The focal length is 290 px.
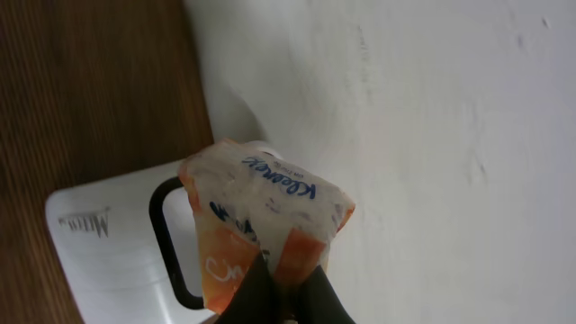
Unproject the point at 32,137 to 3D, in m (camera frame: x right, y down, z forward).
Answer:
(-0.143, -0.013, 0.164)

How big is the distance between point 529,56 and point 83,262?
0.267 m

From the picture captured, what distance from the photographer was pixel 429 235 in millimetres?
201

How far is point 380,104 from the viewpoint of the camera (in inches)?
8.02

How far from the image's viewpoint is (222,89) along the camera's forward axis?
0.273 meters

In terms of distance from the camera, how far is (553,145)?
160mm

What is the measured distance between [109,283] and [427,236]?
19.8 centimetres

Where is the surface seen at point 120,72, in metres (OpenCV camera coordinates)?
(-0.120, -0.064, 0.211)

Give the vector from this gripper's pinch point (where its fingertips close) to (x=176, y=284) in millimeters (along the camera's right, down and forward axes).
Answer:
(-56, 30, 56)

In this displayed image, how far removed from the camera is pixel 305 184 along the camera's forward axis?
3.96 inches

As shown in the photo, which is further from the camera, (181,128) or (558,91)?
(181,128)

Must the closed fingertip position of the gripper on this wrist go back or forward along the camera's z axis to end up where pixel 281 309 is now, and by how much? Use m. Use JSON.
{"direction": "back", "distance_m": 0.017}

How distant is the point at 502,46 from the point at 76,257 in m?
0.264

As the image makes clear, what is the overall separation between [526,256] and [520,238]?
0.012 metres

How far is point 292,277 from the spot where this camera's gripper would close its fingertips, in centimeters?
1.9

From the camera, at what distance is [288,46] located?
0.232 m

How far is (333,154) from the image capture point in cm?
22.8

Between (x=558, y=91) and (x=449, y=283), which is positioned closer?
(x=558, y=91)

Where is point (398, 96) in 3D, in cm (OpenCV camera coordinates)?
(7.6, -4.3, 19.6)

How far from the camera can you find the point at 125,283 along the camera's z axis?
14.7cm

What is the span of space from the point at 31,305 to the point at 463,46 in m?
0.281

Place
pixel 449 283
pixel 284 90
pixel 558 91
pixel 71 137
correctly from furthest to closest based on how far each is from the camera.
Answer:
pixel 284 90 > pixel 449 283 > pixel 71 137 > pixel 558 91

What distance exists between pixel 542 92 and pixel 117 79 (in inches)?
10.51

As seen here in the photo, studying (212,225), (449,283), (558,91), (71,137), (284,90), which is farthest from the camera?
(284,90)

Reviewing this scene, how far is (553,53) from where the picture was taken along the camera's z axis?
0.153 meters

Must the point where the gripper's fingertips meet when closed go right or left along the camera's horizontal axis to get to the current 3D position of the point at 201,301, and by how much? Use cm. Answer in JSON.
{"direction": "left", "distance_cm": 4.6}

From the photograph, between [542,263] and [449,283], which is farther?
[449,283]
